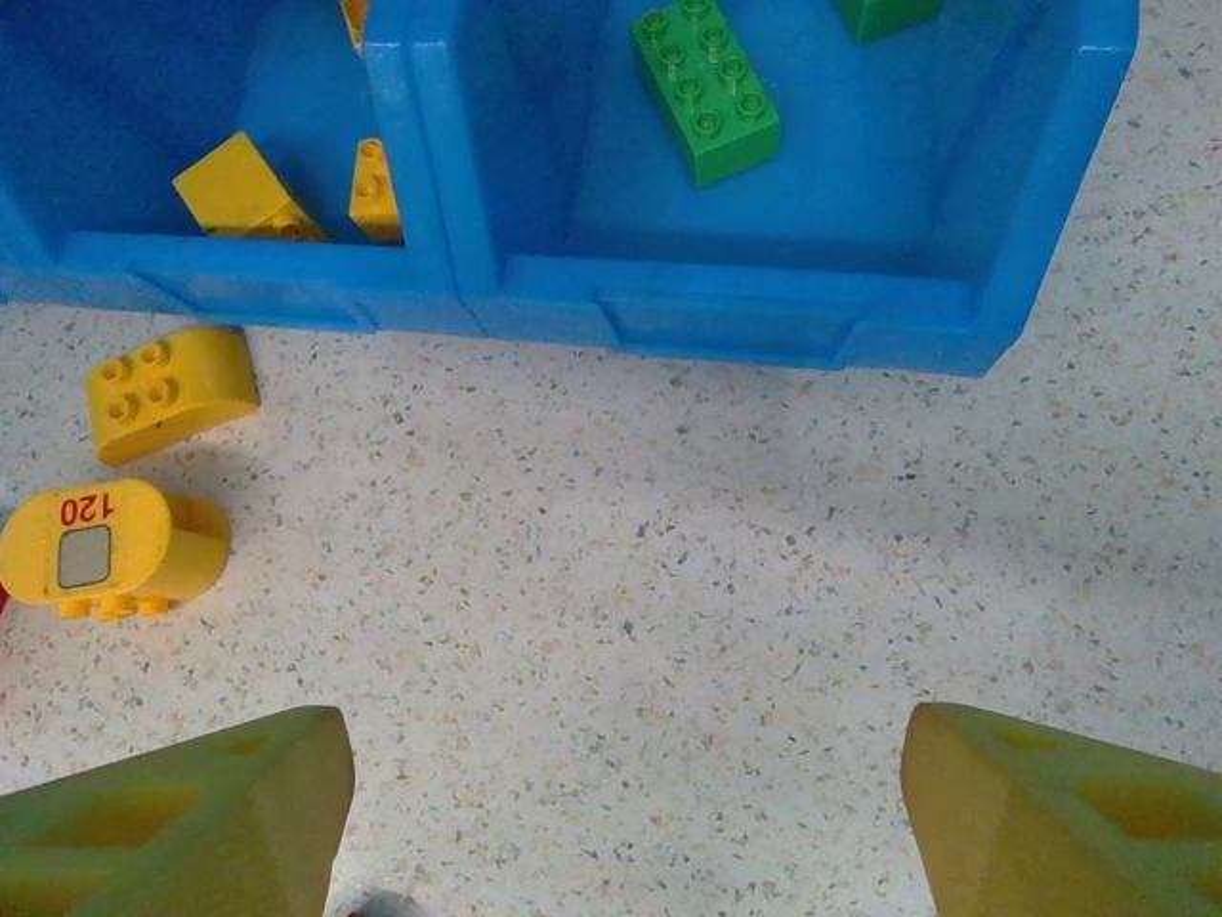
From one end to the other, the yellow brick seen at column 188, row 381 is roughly 2.3 inches.
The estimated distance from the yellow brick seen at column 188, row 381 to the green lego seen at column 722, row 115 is 8.3 inches.
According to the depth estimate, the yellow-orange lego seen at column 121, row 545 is 9.4 inches from the camera.
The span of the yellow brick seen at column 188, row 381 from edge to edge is 1.4 inches.
